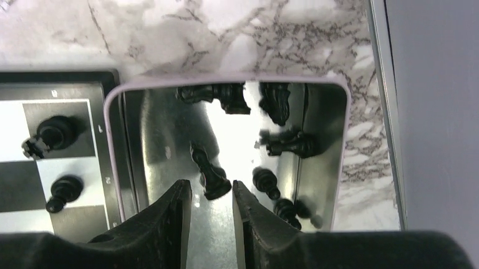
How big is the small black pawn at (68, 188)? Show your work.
True span ≈ 2.2 cm
Edge pixels: (46, 204), (80, 180)
Span in the image = √((80 - 46)² + (204 - 180)²) = 42 px
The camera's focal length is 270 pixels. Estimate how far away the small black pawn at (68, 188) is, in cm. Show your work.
Distance from the camera = focal length · true span / span in the image = 270 · 2.2 / 42 = 14.1 cm
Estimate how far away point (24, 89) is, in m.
0.136
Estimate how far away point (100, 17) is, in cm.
14.4
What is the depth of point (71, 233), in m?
0.168
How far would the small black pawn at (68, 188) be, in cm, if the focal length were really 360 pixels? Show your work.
Distance from the camera = focal length · true span / span in the image = 360 · 2.2 / 42 = 18.9 cm
